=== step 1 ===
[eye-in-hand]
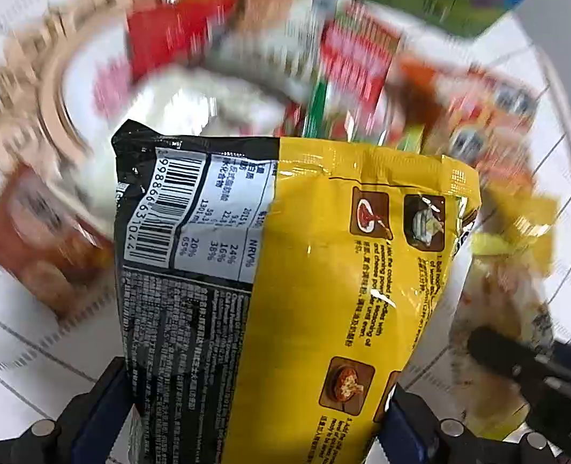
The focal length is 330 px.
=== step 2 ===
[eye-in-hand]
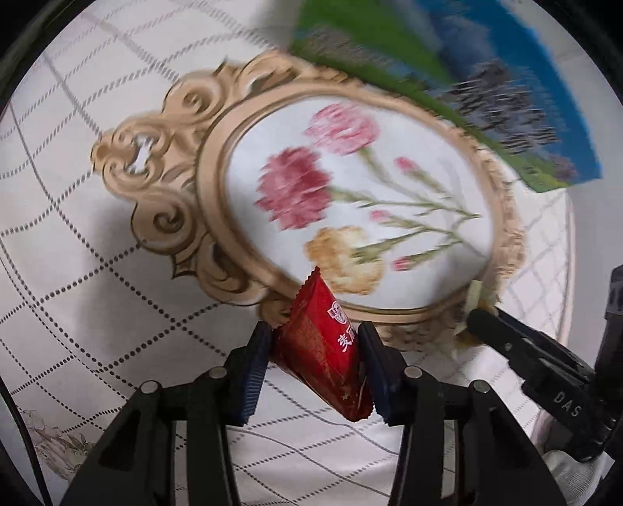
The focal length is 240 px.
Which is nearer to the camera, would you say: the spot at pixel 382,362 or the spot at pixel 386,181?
the spot at pixel 382,362
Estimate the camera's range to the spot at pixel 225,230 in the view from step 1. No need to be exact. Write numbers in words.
nine centimetres
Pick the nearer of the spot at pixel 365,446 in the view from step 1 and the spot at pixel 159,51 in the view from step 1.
the spot at pixel 365,446 in the view from step 1
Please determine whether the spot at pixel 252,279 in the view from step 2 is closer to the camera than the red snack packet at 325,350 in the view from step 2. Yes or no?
no
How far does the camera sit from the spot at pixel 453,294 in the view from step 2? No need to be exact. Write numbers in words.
seventeen centimetres
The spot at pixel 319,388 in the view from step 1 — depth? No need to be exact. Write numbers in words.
eight centimetres
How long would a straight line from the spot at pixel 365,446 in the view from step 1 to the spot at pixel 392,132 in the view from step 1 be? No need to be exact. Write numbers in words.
twenty centimetres
